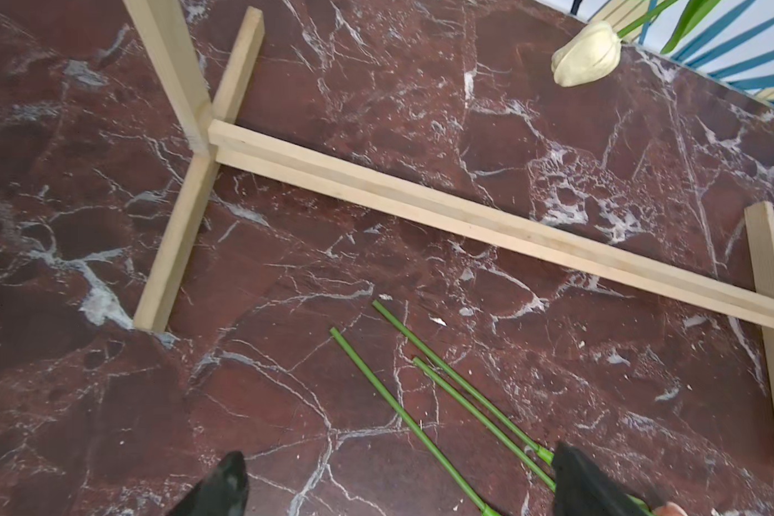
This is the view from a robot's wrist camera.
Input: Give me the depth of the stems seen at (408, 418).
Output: 11.4 inches
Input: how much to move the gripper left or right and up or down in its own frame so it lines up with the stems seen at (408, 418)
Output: Right by 0.2 inches / down by 5.9 inches
